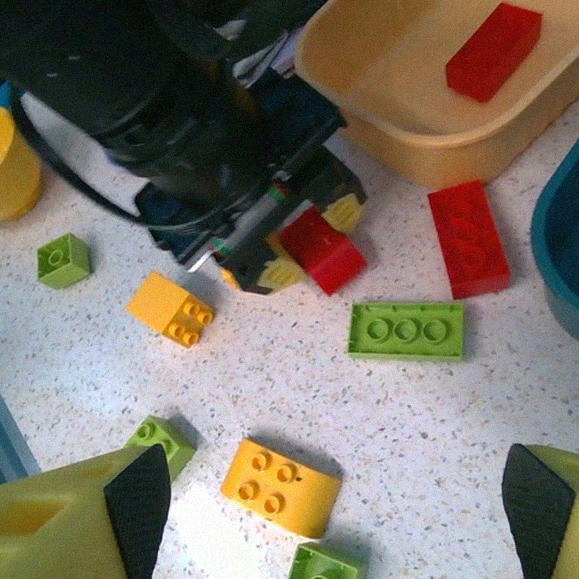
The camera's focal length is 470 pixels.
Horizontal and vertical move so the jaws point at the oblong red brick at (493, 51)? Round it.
Right 10 cm, then up 8 cm.
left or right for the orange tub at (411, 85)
Right.
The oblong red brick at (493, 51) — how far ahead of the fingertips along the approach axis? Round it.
28 cm.
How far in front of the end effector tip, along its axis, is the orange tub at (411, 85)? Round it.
31 cm.
